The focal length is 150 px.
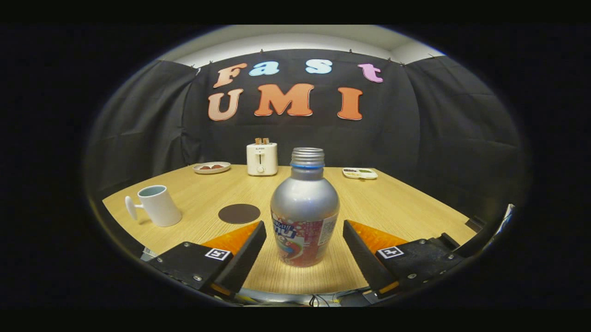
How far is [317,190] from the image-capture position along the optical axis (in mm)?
141

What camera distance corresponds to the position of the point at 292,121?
0.83m

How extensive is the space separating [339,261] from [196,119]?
116.6 centimetres

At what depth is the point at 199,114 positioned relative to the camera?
815 millimetres

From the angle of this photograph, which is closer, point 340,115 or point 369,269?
point 369,269

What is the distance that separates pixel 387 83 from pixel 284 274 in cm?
114.7

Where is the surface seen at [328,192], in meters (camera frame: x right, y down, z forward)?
(0.027, 0.022, 0.145)

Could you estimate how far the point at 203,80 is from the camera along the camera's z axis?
0.73 metres

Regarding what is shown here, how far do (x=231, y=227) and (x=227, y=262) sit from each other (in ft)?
0.71

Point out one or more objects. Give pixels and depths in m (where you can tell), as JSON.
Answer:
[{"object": "white cup", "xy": [157, 205]}, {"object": "small plate", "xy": [211, 167]}, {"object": "flat tray", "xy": [359, 173], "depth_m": 0.684}, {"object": "round dark coaster", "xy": [238, 213], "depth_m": 0.315}, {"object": "wooden table", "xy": [393, 207], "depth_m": 0.356}, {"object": "silver bottle", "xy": [304, 212], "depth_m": 0.134}]

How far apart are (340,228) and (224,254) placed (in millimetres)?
257

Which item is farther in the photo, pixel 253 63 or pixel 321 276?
pixel 253 63

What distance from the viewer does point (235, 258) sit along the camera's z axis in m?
0.08

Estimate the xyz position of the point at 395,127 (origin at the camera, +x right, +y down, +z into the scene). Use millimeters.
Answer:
(584, -317, 764)

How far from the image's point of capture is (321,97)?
77.7cm

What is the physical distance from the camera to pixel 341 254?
0.667 feet

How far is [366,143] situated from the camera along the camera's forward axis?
839 mm

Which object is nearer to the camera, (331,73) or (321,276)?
(321,276)
